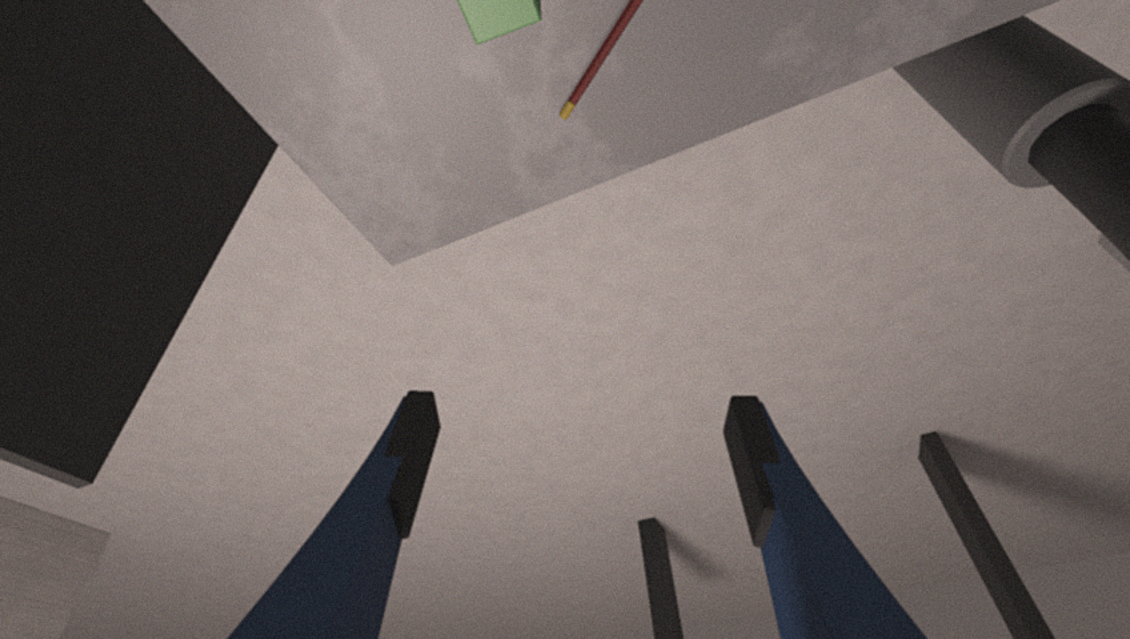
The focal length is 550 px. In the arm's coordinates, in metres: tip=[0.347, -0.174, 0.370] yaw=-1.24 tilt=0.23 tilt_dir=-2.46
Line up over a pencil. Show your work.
Pencil: pixel (600, 57)
Where the gripper would land: (546, 5)
Error right in the picture ~ 0.034 m
Error up in the picture ~ -0.031 m
Picture right, in the arm's axes = (cos(yaw), sin(yaw)) = (cos(-1.24), sin(-1.24)) = (0.325, -0.946)
Picture up, in the arm's axes = (-sin(yaw), cos(yaw)) = (0.946, 0.325)
Move = error right * picture right + error up * picture up = 0.034 * (0.325, -0.946) + (-0.031) * (0.946, 0.325) = (-0.018, -0.042) m
Target = tip + move = (0.347, -0.174) + (-0.018, -0.042) = (0.329, -0.216) m
Distance to move = sqrt((-0.018)**2 + (-0.042)**2) = 0.046 m
Lined up before the move (within 0.02 m)? 0.046 >= 0.02, so no
